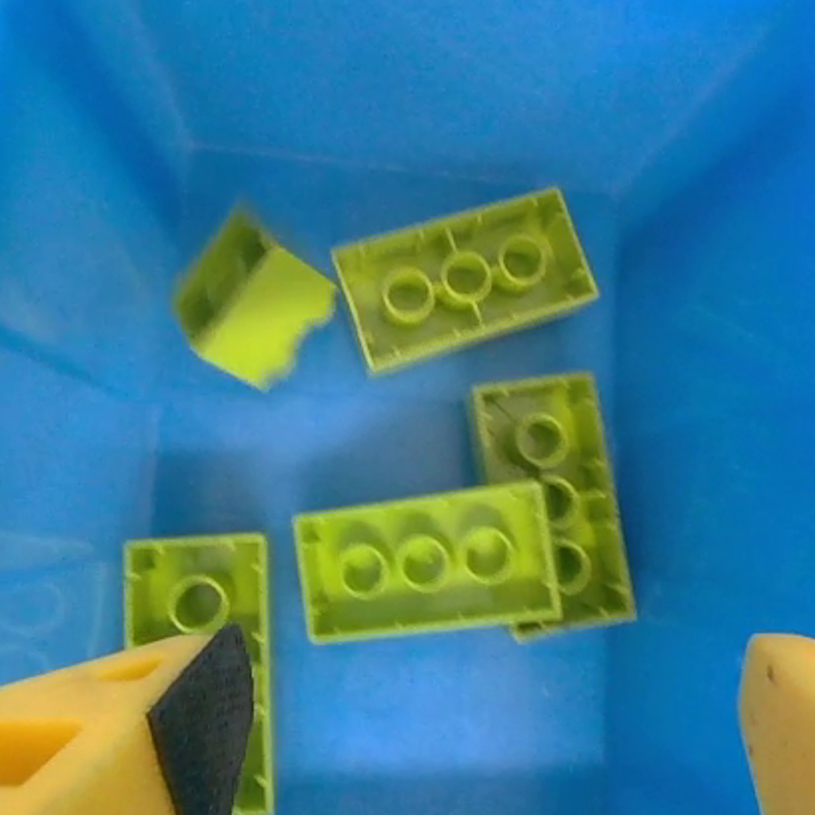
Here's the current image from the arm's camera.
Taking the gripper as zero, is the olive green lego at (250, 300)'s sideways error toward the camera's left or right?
left
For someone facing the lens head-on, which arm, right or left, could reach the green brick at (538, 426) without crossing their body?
left
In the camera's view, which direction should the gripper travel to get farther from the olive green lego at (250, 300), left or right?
right
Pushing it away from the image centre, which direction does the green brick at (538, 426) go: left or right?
right
